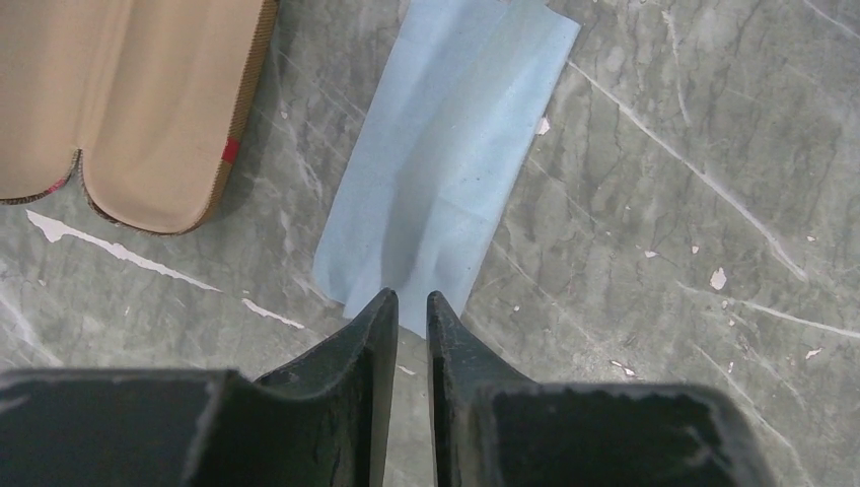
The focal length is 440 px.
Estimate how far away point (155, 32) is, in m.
0.188
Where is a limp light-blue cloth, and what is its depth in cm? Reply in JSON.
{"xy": [479, 55], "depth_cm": 18.1}
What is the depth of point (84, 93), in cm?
17.6
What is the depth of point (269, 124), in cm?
19.2
